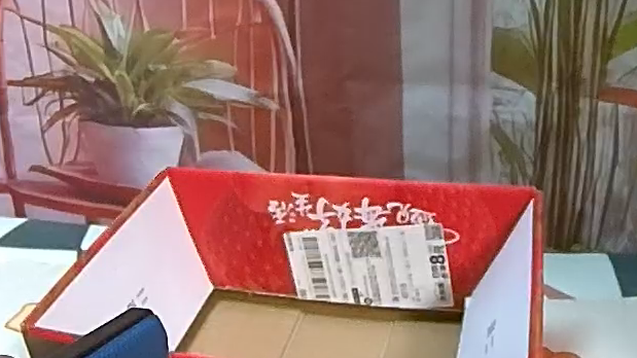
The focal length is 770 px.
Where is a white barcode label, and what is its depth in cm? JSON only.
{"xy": [380, 265], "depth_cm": 60.8}
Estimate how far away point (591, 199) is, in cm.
82.5
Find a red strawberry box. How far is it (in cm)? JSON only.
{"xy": [197, 238], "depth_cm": 63.0}
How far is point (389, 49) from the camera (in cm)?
79.9
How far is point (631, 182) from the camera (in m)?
0.807
